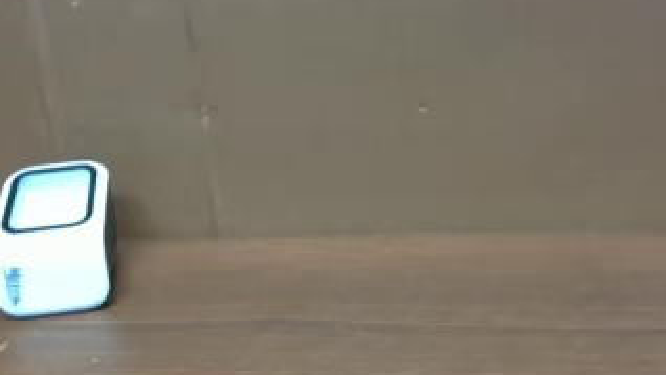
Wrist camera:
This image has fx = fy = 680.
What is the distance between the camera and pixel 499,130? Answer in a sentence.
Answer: The range from the camera to pixel 499,130 is 58.7 centimetres.
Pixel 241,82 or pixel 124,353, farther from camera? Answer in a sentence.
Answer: Comparing pixel 124,353 and pixel 241,82, the more distant object is pixel 241,82.
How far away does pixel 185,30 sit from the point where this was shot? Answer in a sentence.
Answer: Pixel 185,30 is at a depth of 58.1 centimetres.
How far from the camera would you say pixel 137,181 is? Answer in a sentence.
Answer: Pixel 137,181 is at a depth of 63.6 centimetres.
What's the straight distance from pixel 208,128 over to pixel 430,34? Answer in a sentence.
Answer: From pixel 208,128 to pixel 430,34 it is 20.6 centimetres.
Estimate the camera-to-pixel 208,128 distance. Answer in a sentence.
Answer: The distance between the lens and pixel 208,128 is 61.0 centimetres.
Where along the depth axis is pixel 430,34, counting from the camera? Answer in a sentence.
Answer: From the lens, pixel 430,34 is about 56.4 centimetres away.
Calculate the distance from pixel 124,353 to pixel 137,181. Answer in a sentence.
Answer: The vector from pixel 124,353 to pixel 137,181 has a length of 21.6 centimetres.
